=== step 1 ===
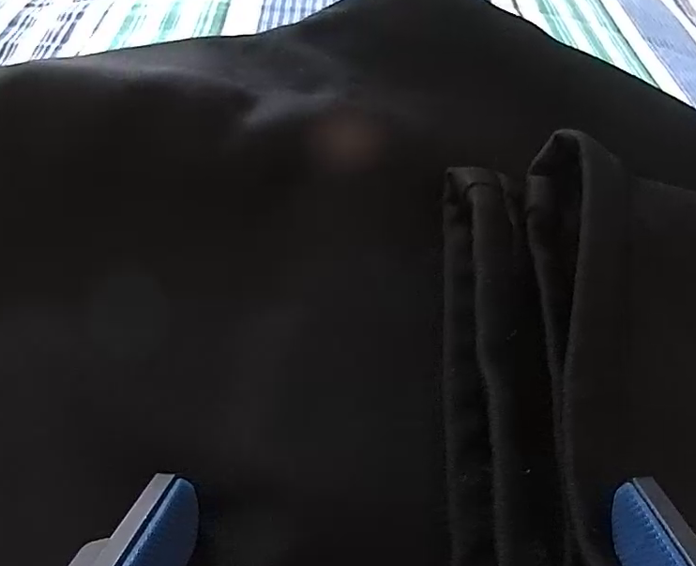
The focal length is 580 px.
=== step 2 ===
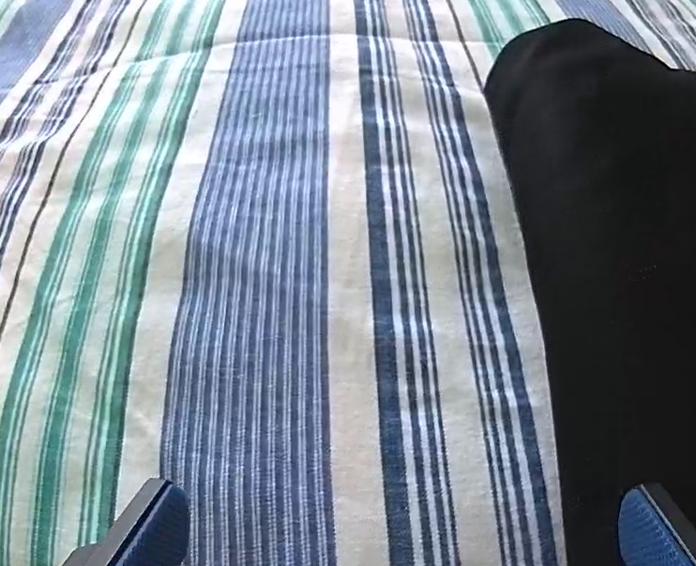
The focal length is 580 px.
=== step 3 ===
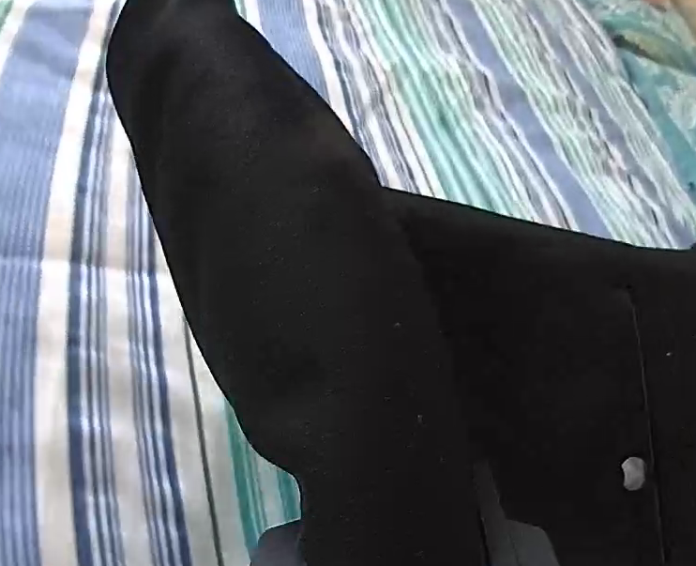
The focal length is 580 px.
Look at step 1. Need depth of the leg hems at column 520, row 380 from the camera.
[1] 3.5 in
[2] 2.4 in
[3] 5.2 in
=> 3
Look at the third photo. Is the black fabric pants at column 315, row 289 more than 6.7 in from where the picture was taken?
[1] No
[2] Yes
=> 1
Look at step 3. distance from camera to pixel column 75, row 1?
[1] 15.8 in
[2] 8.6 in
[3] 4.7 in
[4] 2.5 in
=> 1
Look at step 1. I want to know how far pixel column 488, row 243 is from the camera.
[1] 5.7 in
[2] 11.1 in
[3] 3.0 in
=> 1
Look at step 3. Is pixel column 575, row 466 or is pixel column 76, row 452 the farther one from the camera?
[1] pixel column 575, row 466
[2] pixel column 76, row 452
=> 2
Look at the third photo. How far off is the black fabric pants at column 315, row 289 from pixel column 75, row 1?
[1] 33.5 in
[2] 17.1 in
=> 2
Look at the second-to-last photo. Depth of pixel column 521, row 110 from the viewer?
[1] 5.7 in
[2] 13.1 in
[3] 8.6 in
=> 3
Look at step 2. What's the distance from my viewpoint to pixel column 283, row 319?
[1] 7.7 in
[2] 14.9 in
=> 1
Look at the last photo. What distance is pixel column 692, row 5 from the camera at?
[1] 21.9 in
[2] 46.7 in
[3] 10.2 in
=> 2
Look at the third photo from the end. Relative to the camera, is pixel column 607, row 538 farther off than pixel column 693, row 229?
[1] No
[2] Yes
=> 1
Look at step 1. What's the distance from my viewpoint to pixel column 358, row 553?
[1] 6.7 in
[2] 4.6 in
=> 2
